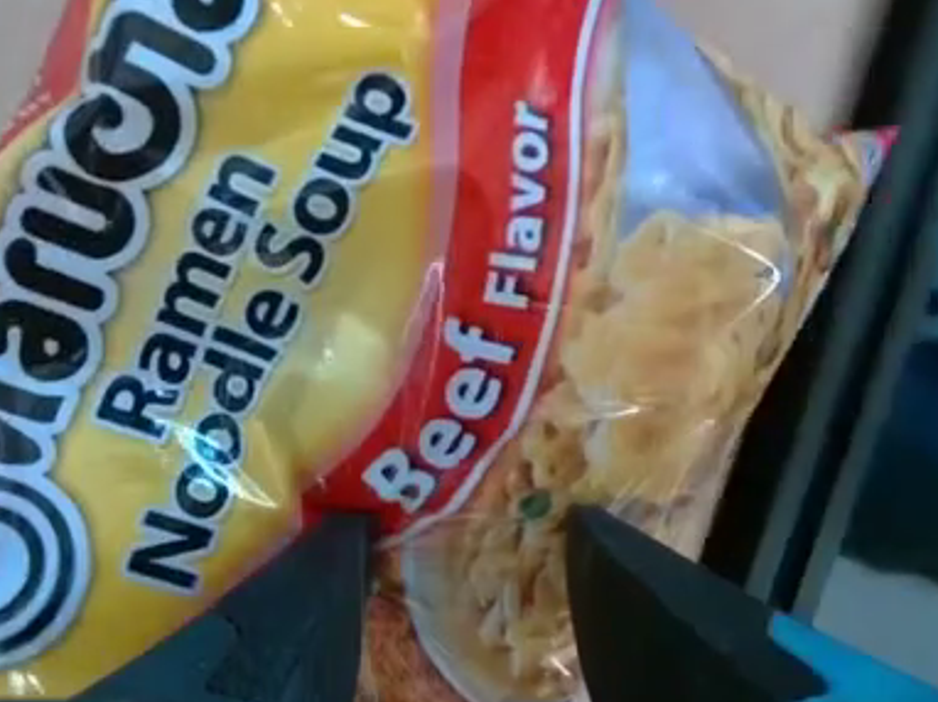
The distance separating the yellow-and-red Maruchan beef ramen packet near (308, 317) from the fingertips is 4 cm.
